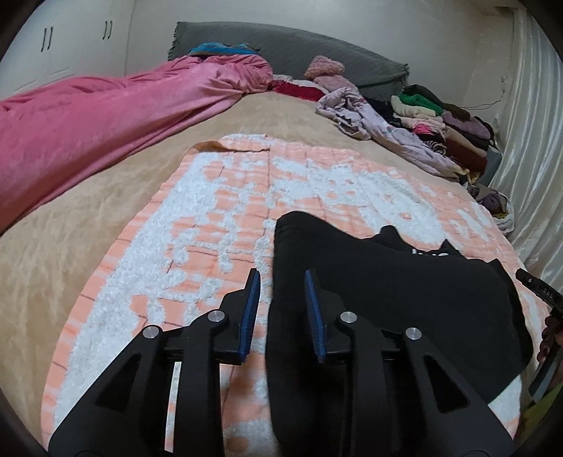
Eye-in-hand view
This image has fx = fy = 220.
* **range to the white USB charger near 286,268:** White USB charger not found
